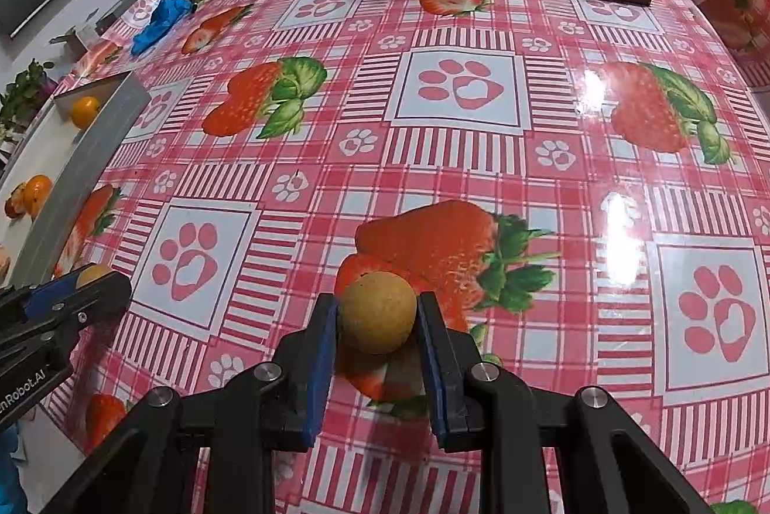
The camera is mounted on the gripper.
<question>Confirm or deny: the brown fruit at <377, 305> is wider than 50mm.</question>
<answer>No</answer>
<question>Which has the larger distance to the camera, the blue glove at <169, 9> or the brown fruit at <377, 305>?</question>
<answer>The blue glove</answer>
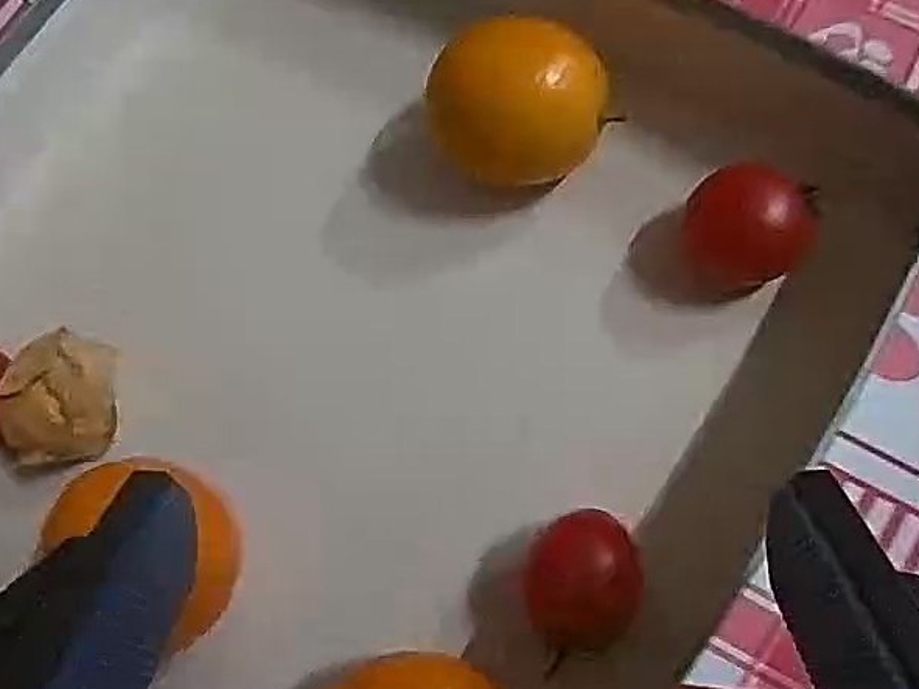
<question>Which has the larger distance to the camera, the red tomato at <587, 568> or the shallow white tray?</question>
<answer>The shallow white tray</answer>
